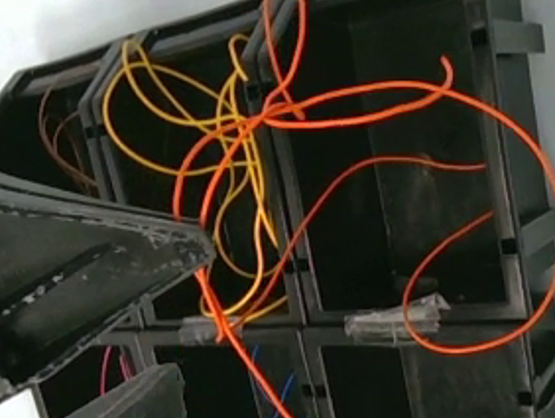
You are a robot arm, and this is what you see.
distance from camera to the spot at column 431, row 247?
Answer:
434 millimeters
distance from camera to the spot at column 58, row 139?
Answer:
574 millimeters
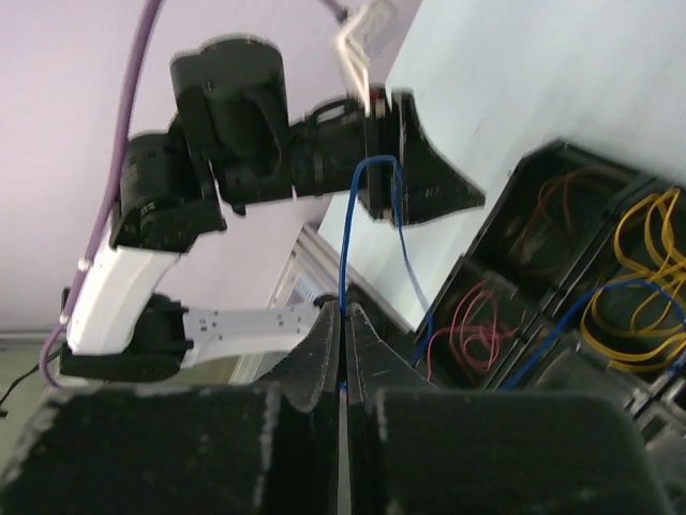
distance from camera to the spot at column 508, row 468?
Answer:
30 millimeters
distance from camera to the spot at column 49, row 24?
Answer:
535 millimeters
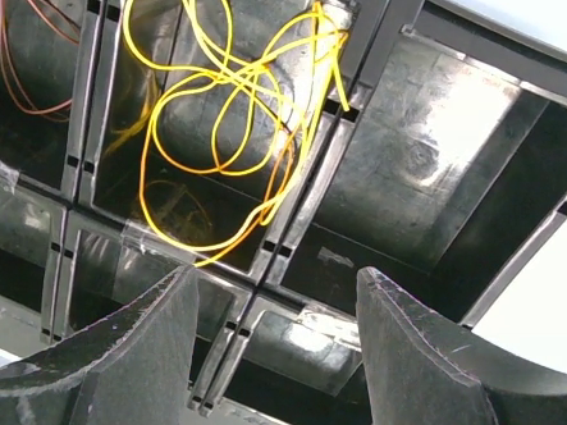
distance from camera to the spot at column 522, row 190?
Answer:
278 millimeters
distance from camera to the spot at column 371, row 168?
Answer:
331 millimeters
